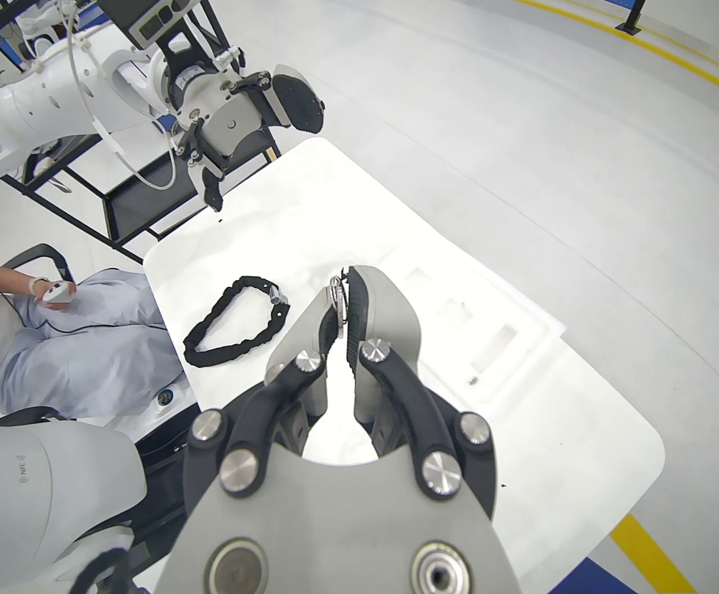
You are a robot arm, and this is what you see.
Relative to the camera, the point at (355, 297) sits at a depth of 4 inches.
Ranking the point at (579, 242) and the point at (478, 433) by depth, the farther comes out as the point at (579, 242).
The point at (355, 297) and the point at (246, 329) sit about 20 inches from each other.
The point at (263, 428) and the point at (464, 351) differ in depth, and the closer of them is the point at (263, 428).
